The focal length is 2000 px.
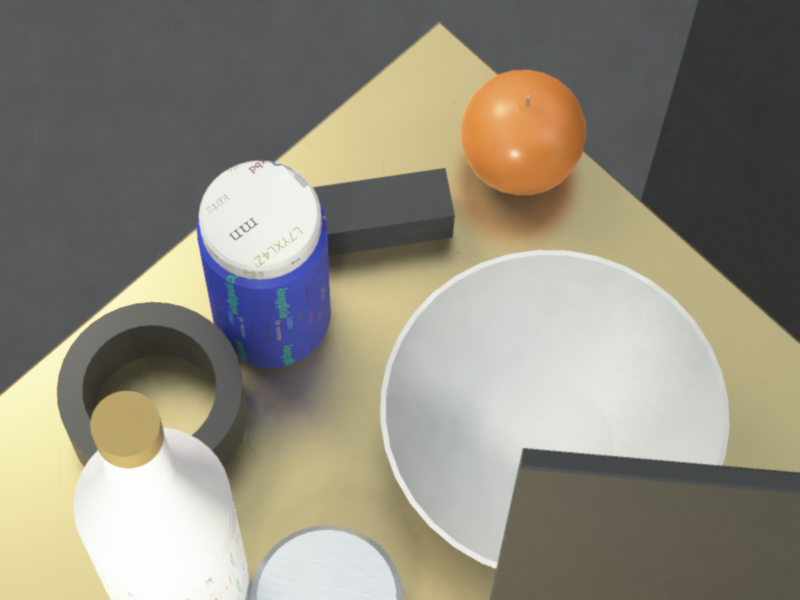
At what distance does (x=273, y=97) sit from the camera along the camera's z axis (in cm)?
218.5

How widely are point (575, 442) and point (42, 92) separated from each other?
3.829 ft

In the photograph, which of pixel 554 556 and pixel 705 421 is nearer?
pixel 554 556

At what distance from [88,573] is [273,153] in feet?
3.493

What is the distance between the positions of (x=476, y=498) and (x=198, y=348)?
0.598 ft

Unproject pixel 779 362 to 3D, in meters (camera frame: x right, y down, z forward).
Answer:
(0.227, 0.037, 1.198)

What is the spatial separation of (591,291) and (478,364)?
0.079 meters

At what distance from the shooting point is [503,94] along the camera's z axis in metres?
1.188

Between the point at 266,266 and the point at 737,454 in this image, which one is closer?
the point at 266,266

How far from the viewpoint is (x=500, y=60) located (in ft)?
7.240

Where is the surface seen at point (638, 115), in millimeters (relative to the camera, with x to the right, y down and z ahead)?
(260, -201, 2183)

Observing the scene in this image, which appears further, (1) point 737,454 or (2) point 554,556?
(1) point 737,454

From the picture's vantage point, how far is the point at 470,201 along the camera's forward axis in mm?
1236

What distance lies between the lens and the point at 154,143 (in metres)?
2.162

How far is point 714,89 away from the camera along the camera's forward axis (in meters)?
1.821

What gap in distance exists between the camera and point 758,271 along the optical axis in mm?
2007

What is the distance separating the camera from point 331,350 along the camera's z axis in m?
1.197

